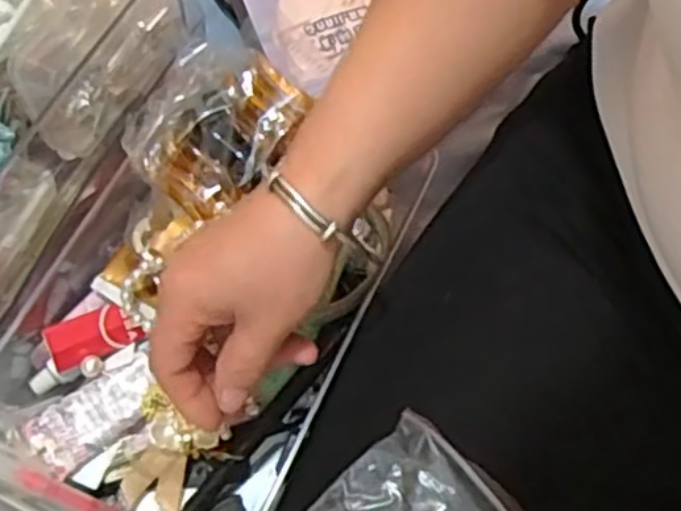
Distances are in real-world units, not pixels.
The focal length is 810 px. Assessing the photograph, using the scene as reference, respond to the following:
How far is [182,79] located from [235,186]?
0.07 metres

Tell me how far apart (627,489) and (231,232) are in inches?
8.38

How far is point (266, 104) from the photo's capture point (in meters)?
0.43

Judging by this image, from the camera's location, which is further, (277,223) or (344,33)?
(344,33)

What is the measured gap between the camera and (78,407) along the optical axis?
0.43 m

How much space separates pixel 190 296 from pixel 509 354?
0.496ft

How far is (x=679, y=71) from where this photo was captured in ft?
0.85

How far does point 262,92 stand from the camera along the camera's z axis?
0.43 meters

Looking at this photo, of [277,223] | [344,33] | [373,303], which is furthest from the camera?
[344,33]

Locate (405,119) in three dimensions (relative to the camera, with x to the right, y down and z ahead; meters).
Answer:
(0.027, -0.057, 0.337)

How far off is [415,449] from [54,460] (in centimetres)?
19.8

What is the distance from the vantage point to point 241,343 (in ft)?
1.18

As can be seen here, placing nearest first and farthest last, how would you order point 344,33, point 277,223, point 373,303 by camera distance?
point 277,223, point 373,303, point 344,33

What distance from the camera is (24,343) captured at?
0.44 meters

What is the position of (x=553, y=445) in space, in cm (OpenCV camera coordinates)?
(9.8, 8.6, 39.2)

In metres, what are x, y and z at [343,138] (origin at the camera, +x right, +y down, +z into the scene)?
(0.001, -0.049, 0.335)

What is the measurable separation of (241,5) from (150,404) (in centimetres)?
27.3

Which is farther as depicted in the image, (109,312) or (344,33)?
(344,33)

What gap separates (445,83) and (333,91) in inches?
1.86

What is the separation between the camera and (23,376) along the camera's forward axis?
0.45 metres

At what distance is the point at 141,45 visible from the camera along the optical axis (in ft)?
1.45

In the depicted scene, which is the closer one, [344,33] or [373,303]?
[373,303]

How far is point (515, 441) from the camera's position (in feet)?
1.29
